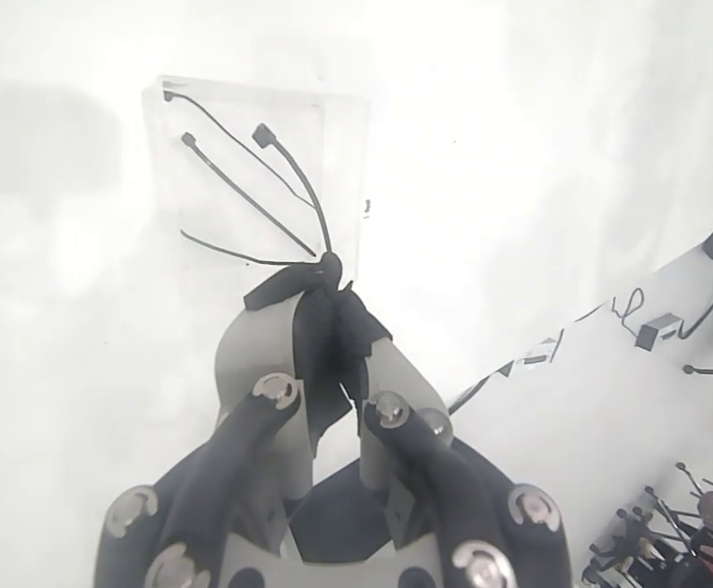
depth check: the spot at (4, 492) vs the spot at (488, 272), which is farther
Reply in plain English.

The spot at (488, 272), I'd say.

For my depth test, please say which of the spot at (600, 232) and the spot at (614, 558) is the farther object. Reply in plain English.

The farther one is the spot at (614, 558).

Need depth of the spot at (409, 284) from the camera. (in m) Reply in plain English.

0.299 m or so.

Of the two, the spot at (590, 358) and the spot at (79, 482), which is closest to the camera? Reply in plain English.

Should be the spot at (79, 482).

